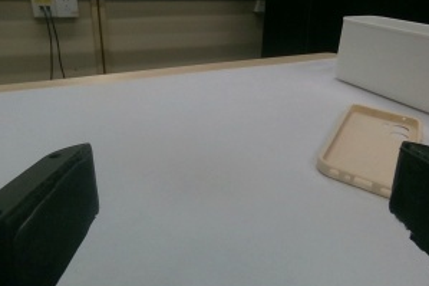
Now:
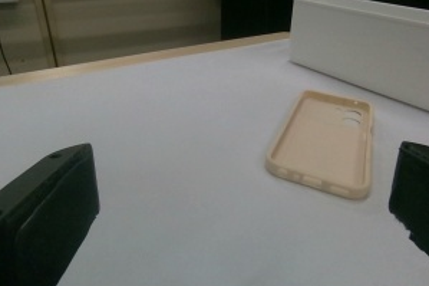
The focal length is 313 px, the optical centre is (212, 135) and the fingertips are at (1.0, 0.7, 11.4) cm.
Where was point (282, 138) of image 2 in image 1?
[332, 144]
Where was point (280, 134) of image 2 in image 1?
[330, 140]
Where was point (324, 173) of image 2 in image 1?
[375, 176]
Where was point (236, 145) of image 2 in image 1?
[287, 148]
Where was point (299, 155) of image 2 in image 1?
[349, 160]
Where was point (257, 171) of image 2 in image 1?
[308, 172]
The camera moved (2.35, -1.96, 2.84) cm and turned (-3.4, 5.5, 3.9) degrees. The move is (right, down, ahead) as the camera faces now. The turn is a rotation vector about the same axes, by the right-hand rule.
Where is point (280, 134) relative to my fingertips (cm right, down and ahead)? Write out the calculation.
In image 1: (330, 140)
Lens distortion: small
Without the rotation = (330, 140) rotated by (3.4, -5.5, -3.9) degrees = (296, 115)
Disparity in y = 115 - 134 = -19 px
Pixels from centre = 115 - 135 = -20 px
Depth = (focal length * move down - pixels from centre * move ahead) / disparity = (313 * (-1.96) - (-20) * 2.84) / (-19) = (-613.48 - (-56.8)) / (-19) = -556.68 / (-19) = 29.3 cm
Right of the camera = (x - centre x) * depth / focal length = (280 - 212) * 29.3 / 313 = 6.4 cm
Down from the camera = (y - centre y) * depth / focal length = (134 - 135) * 29.3 / 313 = -0.1 cm
Offset = (right, down, depth) - fingertips = (6.4, -0.1, 29.3) - (1.0, 0.7, 11.4) = (5.4, -0.8, 17.9) cm
Would the fingertips close on that exact spot? no
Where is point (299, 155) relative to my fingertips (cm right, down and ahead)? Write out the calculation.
In image 1: (349, 160)
Lens distortion: small
Without the rotation = (349, 160) rotated by (3.4, -5.5, -3.9) degrees = (315, 133)
Disparity in y = 133 - 155 = -22 px
Pixels from centre = 133 - 135 = -2 px
Depth = (focal length * move down - pixels from centre * move ahead) / disparity = (313 * (-1.96) - (-2) * 2.84) / (-22) = (-613.48 - (-5.68)) / (-22) = -607.8 / (-22) = 27.6 cm
Right of the camera = (x - centre x) * depth / focal length = (299 - 212) * 27.6 / 313 = 7.7 cm
Down from the camera = (y - centre y) * depth / focal length = (155 - 135) * 27.6 / 313 = 1.8 cm
Offset = (right, down, depth) - fingertips = (7.7, 1.8, 27.6) - (1.0, 0.7, 11.4) = (6.7, 1.1, 16.2) cm
Would the fingertips close on that exact spot? no
